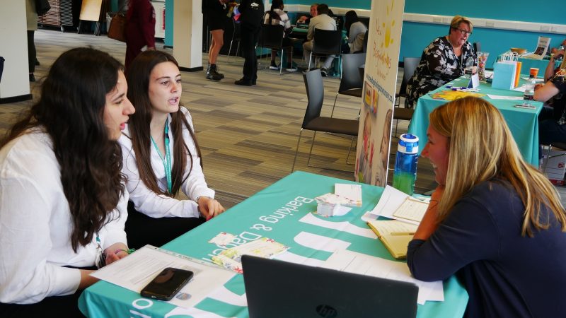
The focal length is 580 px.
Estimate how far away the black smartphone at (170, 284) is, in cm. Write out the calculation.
Edges: (140, 294), (193, 272)
True size across the view: about 14.0 cm
Size in the image = sqrt((193 - 140)^2 + (294 - 272)^2) = 57 px
Depth = focal length * true size / size in the image = 580 * 14.0 / 57 = 142.5 cm
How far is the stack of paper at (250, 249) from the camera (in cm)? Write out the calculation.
Edges: (211, 259), (286, 248)
True size across the view: about 21.5 cm
Size in the image = sqrt((286 - 211)^2 + (259 - 248)^2) = 76 px
Depth = focal length * true size / size in the image = 580 * 21.5 / 76 = 164.1 cm
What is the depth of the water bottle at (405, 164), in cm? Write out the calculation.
Edges: (410, 133), (402, 191)
True size across the view: about 25.6 cm
Size in the image = sqrt((410 - 402)^2 + (191 - 133)^2) = 59 px
Depth = focal length * true size / size in the image = 580 * 25.6 / 59 = 251.7 cm
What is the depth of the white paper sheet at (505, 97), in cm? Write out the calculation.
Edges: (487, 96), (523, 98)
True size across the view: about 27.8 cm
Size in the image = sqrt((523 - 487)^2 + (98 - 96)^2) = 36 px
Depth = focal length * true size / size in the image = 580 * 27.8 / 36 = 447.9 cm
